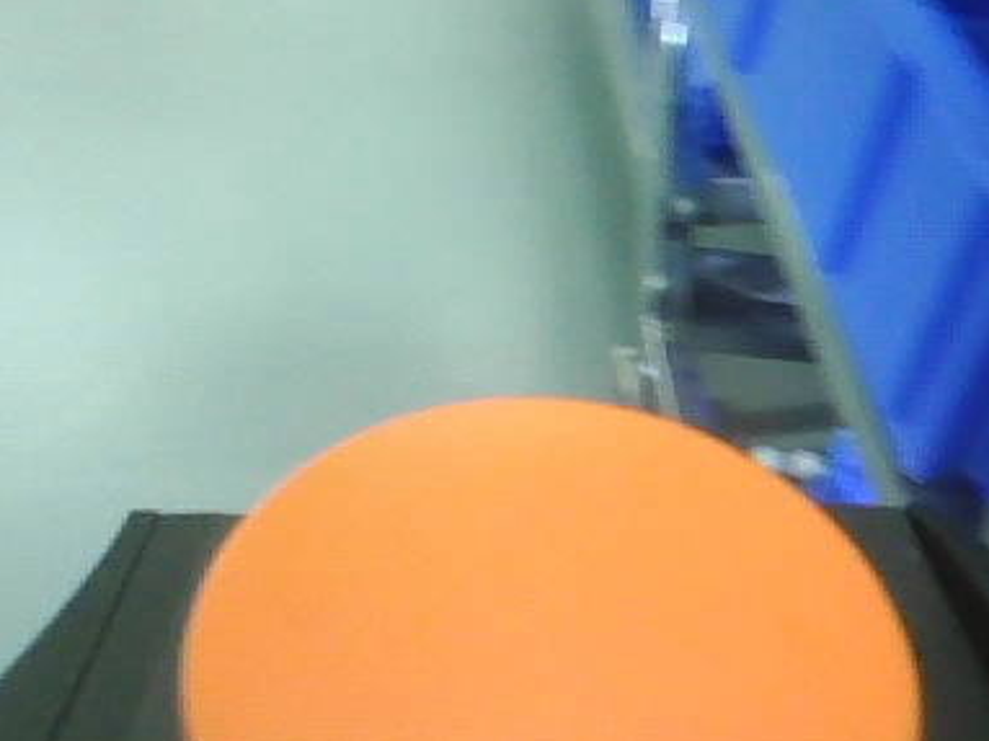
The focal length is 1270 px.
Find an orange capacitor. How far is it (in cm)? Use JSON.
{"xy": [538, 662], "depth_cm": 7.7}
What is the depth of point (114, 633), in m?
0.100
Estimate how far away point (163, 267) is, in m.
1.693
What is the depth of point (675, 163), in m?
1.130
